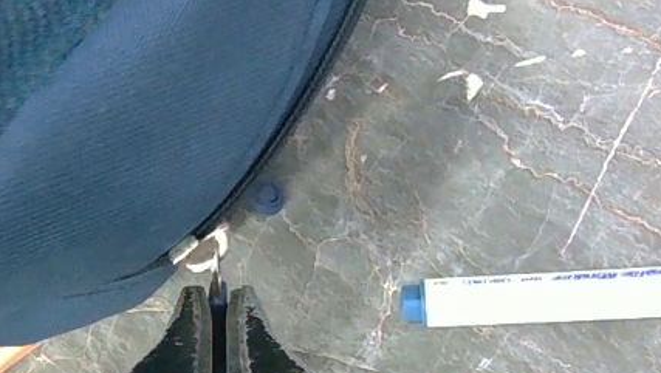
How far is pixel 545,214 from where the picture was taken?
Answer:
approx. 19.9 centimeters
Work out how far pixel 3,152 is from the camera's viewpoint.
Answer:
approx. 10.0 centimeters
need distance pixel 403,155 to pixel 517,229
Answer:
approx. 3.9 centimeters
